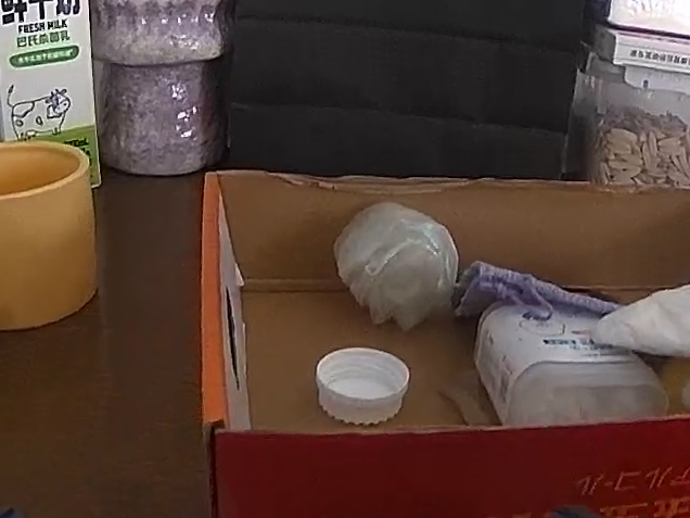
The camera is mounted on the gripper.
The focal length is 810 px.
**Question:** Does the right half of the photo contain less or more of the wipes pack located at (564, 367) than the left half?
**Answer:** More.

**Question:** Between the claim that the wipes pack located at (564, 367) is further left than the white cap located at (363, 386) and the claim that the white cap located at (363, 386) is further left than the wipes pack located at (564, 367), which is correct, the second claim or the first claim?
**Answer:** The second claim.

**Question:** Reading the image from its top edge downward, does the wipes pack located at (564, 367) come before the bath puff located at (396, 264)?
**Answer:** No.

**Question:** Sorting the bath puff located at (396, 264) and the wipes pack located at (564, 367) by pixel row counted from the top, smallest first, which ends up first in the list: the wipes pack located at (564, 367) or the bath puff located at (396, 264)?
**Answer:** The bath puff.

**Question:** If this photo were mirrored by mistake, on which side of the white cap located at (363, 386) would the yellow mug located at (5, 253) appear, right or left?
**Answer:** Right.

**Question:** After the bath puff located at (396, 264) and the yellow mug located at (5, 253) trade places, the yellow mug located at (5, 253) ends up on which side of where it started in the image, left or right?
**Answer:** Right.

